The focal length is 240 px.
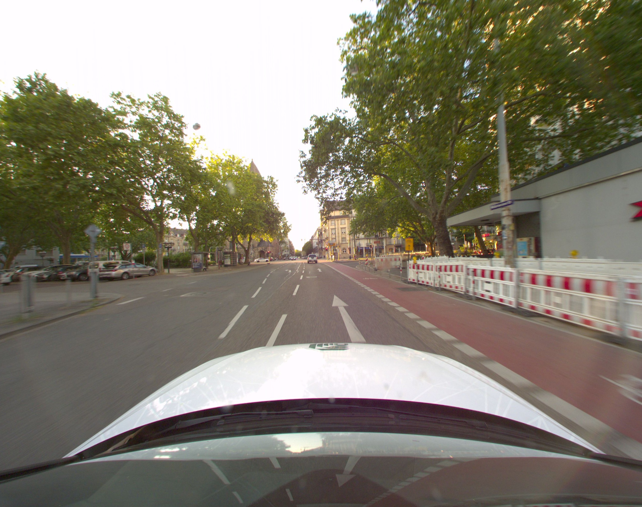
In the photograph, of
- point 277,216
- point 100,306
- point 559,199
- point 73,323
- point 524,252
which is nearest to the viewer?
point 73,323

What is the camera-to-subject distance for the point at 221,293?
986cm

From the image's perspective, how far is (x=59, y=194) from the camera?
17.1 meters

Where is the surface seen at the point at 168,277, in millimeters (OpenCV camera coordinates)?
(-13268, 2156, 20338)

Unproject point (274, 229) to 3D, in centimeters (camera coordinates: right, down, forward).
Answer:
(-1096, -487, 5137)

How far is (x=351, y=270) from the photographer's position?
21867 mm

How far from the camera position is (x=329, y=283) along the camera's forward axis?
12.7 metres

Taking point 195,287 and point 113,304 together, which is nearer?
point 113,304

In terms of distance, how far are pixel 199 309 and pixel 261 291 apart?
10.4 feet

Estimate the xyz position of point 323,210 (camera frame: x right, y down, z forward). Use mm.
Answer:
(-159, -3976, 23039)

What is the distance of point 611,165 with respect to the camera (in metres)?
7.73

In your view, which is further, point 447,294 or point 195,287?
point 195,287

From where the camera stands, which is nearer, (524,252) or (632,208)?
(632,208)

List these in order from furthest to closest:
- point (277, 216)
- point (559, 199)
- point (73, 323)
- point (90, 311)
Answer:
point (277, 216) → point (559, 199) → point (90, 311) → point (73, 323)

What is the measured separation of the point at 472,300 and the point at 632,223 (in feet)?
17.3

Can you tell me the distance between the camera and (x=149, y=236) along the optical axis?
6995 cm

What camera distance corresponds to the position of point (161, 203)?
2686 centimetres

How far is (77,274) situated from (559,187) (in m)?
35.4

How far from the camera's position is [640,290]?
368 cm

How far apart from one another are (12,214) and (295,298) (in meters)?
45.1

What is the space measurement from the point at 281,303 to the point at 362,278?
824 centimetres

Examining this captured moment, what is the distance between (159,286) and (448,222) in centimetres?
1756

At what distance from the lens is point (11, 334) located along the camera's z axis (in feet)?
17.3
